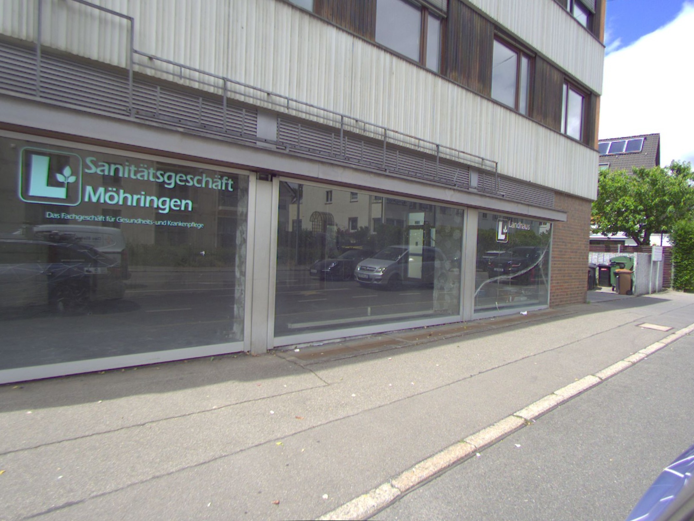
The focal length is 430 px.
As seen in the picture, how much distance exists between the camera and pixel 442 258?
9.22 meters

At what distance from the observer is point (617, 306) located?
1218 centimetres

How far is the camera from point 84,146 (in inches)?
169

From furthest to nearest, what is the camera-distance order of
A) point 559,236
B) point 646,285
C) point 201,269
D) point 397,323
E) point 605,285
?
point 605,285 → point 646,285 → point 559,236 → point 201,269 → point 397,323

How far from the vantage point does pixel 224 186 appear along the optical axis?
5.32 metres

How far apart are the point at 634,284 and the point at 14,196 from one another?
19.4 metres

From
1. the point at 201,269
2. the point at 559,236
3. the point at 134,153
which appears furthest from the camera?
the point at 559,236

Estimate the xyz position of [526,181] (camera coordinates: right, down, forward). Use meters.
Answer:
(4.25, -1.80, 10.33)

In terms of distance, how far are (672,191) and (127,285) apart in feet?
73.9

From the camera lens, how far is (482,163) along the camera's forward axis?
878 centimetres

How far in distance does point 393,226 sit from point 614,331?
11.3 meters

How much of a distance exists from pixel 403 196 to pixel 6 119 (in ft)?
18.1

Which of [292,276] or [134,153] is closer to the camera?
[134,153]

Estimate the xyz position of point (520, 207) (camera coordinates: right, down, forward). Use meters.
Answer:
(3.77, -1.11, 9.50)

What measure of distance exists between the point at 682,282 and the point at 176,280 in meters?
20.6

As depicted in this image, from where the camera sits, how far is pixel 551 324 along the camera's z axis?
29.7 ft

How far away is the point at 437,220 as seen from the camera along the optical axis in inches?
319

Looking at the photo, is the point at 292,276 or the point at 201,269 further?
the point at 292,276

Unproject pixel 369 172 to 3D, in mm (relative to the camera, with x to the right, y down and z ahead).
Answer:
(336, -1261, 6431)

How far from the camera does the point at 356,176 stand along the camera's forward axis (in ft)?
20.5

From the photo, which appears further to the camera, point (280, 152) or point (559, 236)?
point (559, 236)

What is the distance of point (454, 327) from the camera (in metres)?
8.03

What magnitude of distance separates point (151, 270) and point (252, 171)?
17.8ft
